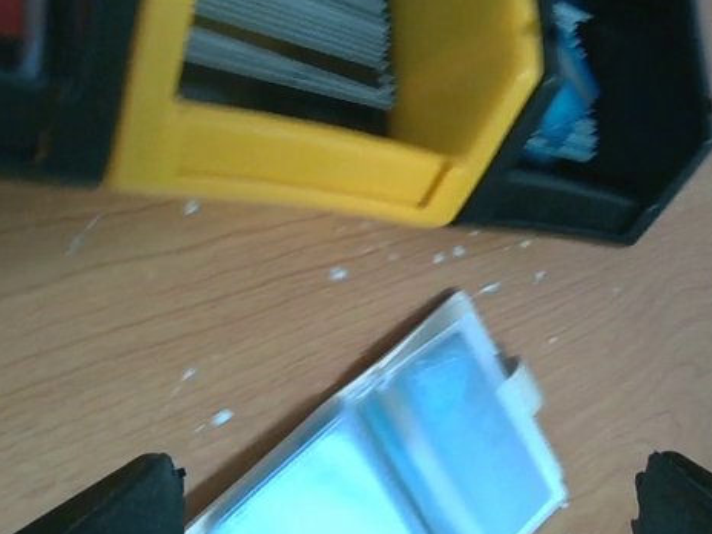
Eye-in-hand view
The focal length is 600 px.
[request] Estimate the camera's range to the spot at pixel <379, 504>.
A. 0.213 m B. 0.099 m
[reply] A. 0.213 m
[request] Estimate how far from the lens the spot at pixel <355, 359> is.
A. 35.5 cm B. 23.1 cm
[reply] B. 23.1 cm
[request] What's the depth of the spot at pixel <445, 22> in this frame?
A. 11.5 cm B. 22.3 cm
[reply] B. 22.3 cm
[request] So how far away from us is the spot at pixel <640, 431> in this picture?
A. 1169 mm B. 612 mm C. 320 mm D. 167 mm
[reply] C. 320 mm
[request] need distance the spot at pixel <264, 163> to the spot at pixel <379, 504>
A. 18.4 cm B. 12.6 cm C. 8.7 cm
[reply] B. 12.6 cm
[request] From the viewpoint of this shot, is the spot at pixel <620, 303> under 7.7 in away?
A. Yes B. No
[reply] B. No
